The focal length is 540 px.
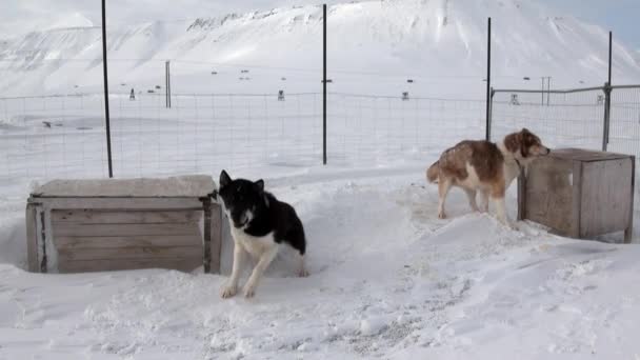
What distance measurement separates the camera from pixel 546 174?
640 cm

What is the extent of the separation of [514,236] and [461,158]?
3.83ft

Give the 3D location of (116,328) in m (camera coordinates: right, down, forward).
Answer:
(-1.52, 1.11, 4.03)

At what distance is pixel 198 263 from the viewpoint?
548 centimetres

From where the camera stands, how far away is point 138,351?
365cm

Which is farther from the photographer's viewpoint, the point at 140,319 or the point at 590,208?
the point at 590,208

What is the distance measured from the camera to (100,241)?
5.34 m

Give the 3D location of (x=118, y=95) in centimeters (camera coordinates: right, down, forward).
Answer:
(-1630, -685, 4381)

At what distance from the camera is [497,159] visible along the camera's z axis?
249 inches

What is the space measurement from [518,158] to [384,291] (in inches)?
108

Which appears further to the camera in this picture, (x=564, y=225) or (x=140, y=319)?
(x=564, y=225)

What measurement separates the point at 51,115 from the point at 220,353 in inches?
831

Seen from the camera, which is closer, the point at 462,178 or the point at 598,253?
the point at 598,253

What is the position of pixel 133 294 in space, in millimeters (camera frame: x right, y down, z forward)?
(-1618, 989, 4691)

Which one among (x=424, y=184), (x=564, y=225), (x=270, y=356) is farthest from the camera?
(x=424, y=184)

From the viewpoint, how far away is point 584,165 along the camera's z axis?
5.91 m

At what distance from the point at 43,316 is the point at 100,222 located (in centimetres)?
123

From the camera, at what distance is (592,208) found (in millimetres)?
6078

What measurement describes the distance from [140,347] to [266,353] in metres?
0.89

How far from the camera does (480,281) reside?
457cm

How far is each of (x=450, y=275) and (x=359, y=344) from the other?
1.54 metres

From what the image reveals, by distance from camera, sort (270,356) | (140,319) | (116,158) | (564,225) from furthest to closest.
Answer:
(116,158), (564,225), (140,319), (270,356)

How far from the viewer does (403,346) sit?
353 cm
